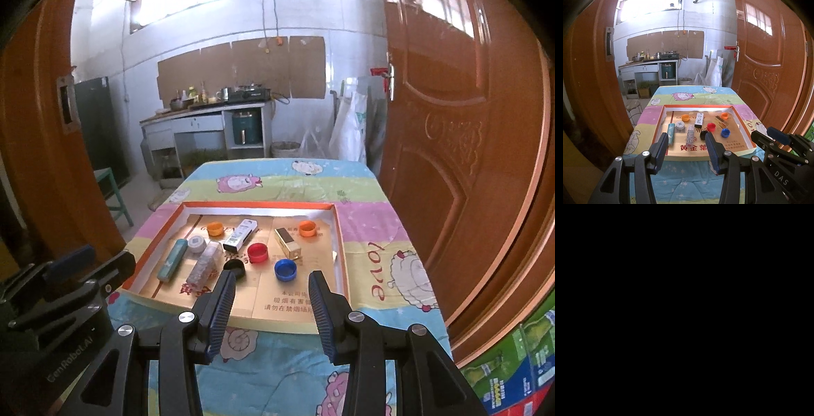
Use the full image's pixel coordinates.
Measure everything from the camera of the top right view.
[request] Verify: the pastel cartoon-sheep cloth at x=682, y=95 has smaller depth from the camera than the stove at x=669, y=56.
Options: Yes | No
[reply] Yes
[request] Estimate the distance between the camera and the teal lighter at x=671, y=133.
Options: 13.4 centimeters | 28.7 centimeters | 6.3 centimeters
[reply] 28.7 centimeters
[request] Can you tell me whether the spot at pixel x=691, y=87 or the printed code at x=680, y=131 is closer to the camera?
Options: the printed code at x=680, y=131 | the spot at pixel x=691, y=87
[reply] the printed code at x=680, y=131
